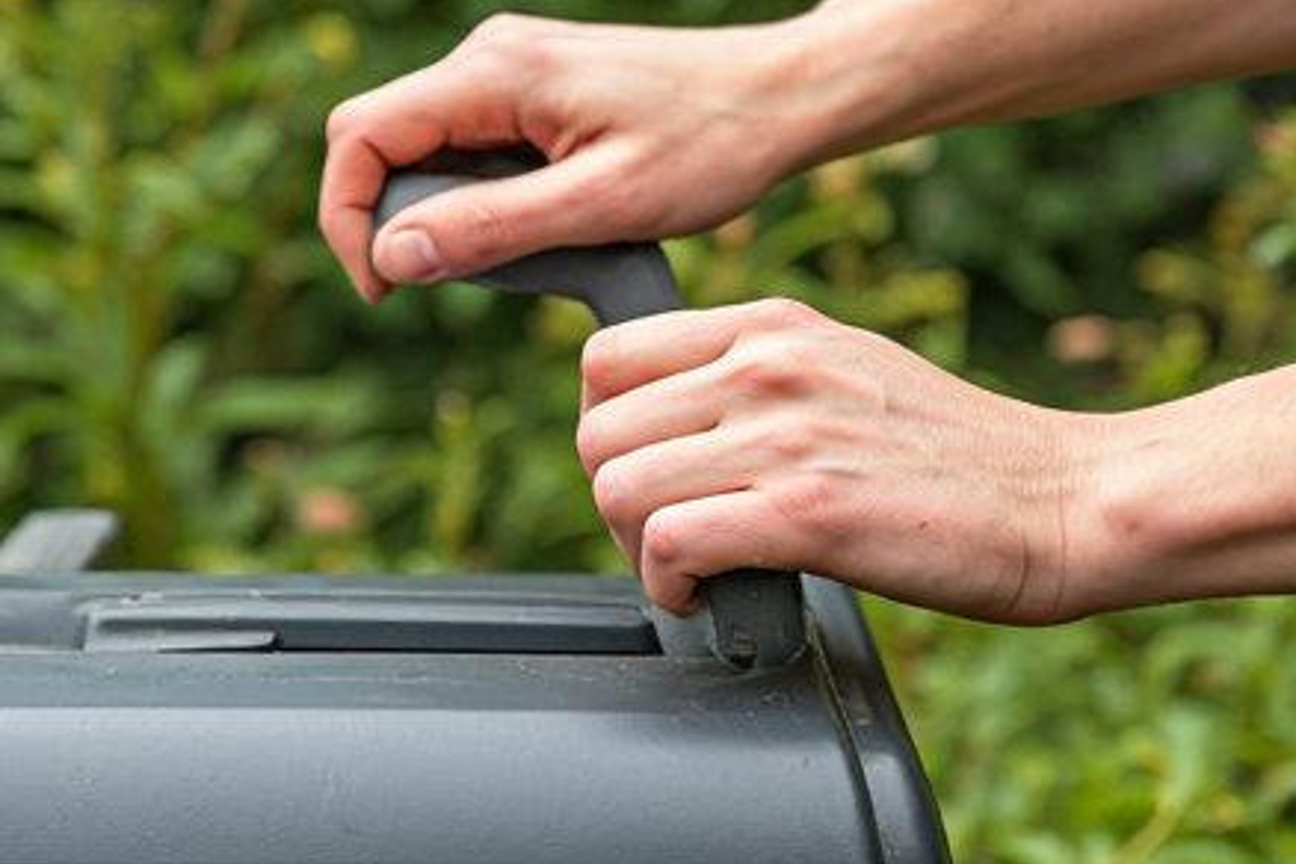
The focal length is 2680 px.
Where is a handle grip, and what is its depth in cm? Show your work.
Position in the image: (616, 297)
Opposite edges: (451, 149), (794, 658)
Size in the image = sqrt((794 - 451)^2 + (658 - 149)^2) = 614 px
Physical size ≈ 12.5 cm
Distance = focal length * physical size / size in the image = 2680 * 12.5 / 614 = 54.6 cm
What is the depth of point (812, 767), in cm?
46.9
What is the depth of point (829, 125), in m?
0.630
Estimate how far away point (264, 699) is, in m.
0.475
